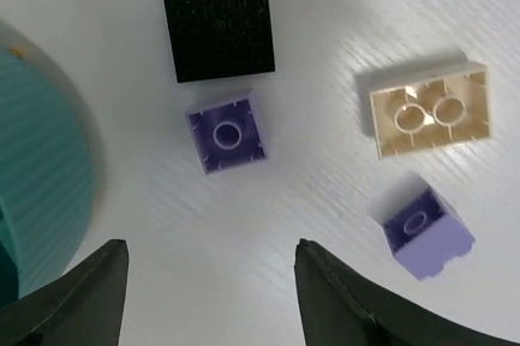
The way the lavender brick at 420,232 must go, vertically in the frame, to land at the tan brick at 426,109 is up.
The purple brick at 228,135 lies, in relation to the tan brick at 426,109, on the left side of it in the image.
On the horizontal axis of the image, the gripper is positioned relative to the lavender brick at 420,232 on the left.
